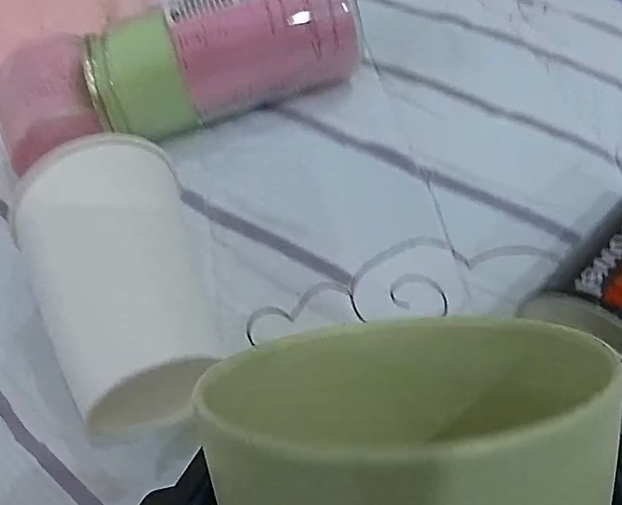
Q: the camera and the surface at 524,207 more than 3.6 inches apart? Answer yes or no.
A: yes
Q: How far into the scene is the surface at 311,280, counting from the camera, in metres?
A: 0.207 metres
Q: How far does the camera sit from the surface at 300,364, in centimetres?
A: 10.9 centimetres
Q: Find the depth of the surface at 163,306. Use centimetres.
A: 15.2 centimetres
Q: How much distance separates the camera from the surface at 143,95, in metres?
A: 0.232 metres
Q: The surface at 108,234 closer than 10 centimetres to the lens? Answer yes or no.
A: no
